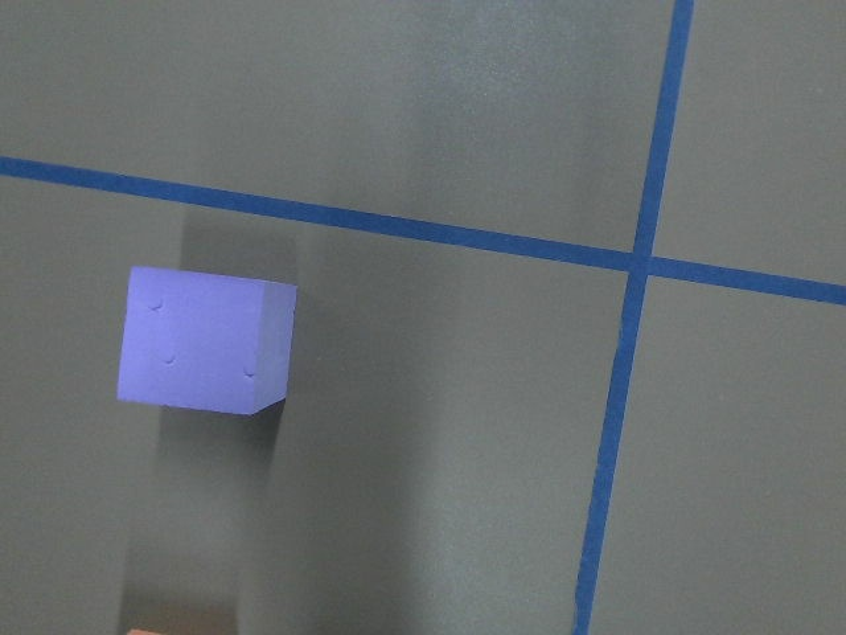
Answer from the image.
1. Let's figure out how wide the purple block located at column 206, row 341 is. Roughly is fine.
roughly 8 centimetres
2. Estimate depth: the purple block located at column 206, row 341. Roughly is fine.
Roughly 27 centimetres.
